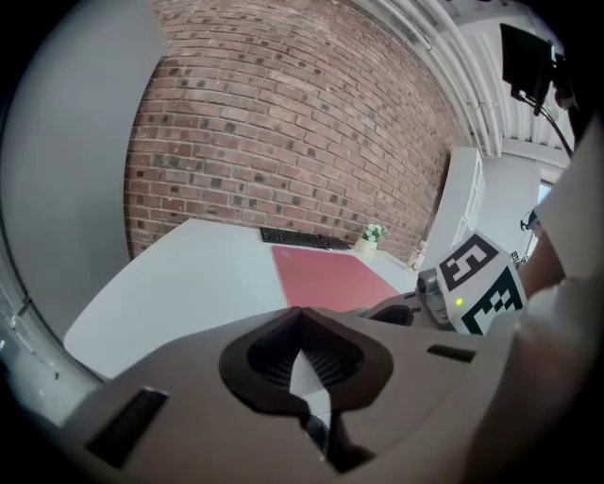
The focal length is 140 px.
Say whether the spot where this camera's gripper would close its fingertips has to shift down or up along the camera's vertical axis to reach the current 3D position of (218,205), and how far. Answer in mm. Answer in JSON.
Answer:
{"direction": "up", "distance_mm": 198}

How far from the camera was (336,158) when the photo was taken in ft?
2.088

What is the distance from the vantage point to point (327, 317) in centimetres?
8.6

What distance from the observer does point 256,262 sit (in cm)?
37.4

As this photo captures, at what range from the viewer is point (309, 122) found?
530mm

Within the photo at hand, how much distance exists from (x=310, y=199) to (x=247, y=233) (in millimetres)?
337

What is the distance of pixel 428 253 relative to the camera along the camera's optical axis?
3.447 feet

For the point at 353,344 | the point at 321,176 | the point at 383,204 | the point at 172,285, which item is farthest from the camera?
the point at 383,204

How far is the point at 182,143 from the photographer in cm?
40.4

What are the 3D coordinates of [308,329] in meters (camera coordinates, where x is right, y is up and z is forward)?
(0.005, -0.064, 0.091)

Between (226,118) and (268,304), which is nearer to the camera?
(268,304)

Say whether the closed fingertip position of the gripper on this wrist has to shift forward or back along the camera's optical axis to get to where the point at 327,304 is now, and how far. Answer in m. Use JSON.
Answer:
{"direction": "forward", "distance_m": 0.181}

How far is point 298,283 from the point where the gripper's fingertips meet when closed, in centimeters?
23.6

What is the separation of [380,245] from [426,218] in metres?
0.664

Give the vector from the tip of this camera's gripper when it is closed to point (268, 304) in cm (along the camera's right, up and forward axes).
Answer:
(-6.8, -6.9, 13.7)

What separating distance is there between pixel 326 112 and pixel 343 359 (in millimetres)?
812

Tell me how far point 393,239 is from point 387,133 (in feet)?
2.498

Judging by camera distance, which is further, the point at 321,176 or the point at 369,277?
the point at 321,176

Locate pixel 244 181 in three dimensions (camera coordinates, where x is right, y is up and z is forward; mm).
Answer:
(-235, 245, 552)

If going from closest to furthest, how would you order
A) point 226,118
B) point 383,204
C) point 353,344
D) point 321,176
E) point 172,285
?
point 353,344
point 172,285
point 226,118
point 321,176
point 383,204

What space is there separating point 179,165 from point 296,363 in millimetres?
728

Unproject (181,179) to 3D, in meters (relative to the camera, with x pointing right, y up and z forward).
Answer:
(-0.488, 0.247, 0.457)

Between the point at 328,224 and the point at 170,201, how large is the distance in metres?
0.774

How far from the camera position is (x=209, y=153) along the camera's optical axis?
18.19 inches

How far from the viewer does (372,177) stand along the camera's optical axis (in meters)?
0.742

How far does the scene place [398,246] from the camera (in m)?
1.080

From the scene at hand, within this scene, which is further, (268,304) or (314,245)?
(314,245)
